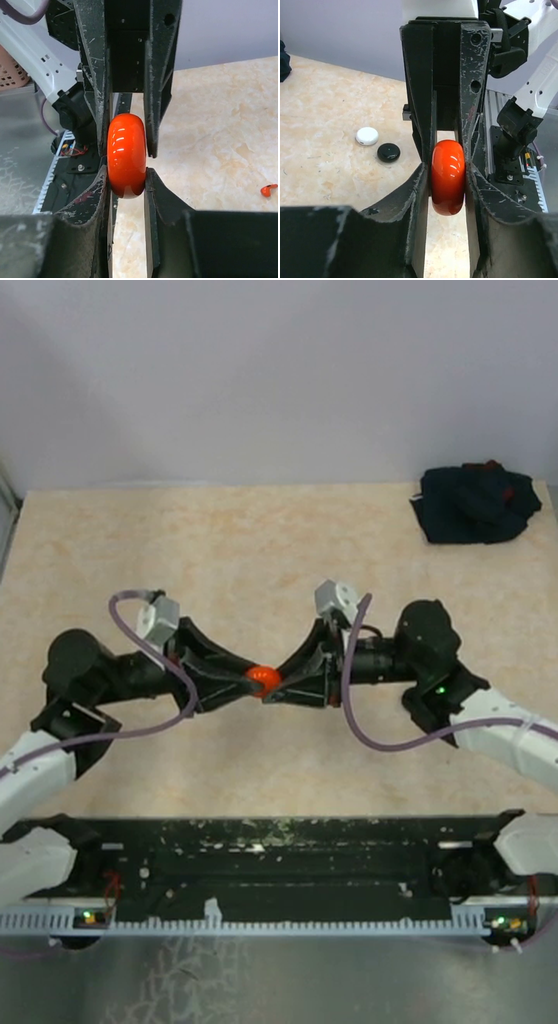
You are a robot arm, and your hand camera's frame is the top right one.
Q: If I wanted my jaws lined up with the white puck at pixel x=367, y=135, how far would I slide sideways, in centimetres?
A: 18.0 to the left
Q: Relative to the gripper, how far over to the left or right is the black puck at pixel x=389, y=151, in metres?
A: 0.125 to the left
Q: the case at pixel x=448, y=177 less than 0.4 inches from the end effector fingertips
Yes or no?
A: no
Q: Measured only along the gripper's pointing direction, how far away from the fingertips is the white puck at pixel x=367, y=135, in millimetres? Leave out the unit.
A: 248
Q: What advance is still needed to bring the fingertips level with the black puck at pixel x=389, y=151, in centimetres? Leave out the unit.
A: 20.9
